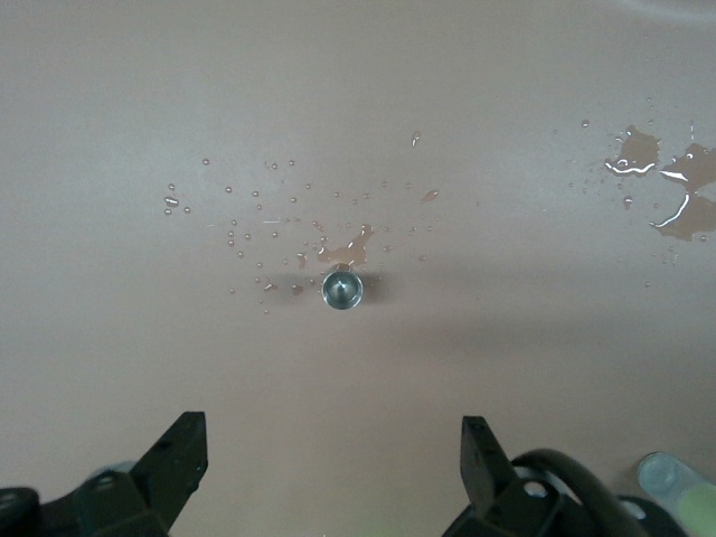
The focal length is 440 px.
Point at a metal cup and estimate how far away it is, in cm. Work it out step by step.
Position in the image: (341, 284)
Opposite edges: (322, 286), (363, 286)
Apparent size = 363 - 322 = 41 px
Physical size ≈ 4.8 cm
Depth = focal length · physical size / apparent size = 440 · 4.8 / 41 = 51.5 cm
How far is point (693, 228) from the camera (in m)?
0.644
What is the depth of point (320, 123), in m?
0.596
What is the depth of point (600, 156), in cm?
62.2
